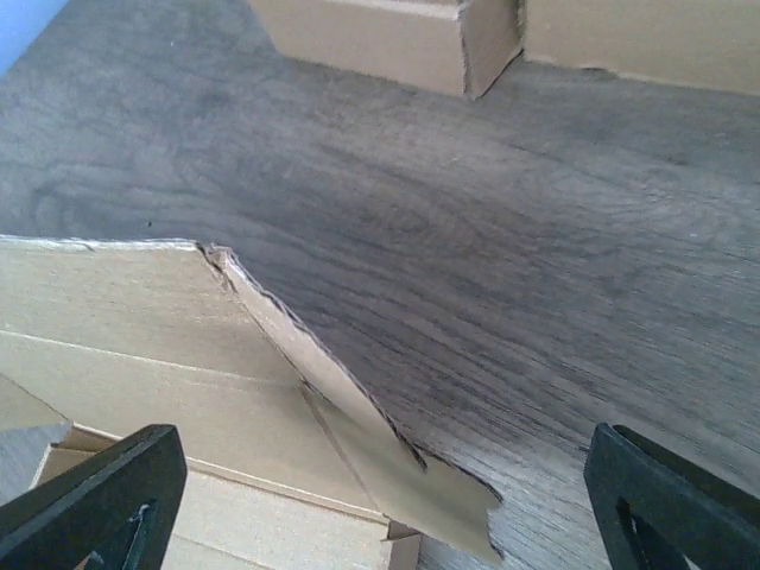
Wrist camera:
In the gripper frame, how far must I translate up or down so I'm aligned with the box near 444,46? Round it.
Up by 8 centimetres.
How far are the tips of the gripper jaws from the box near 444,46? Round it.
25 centimetres.
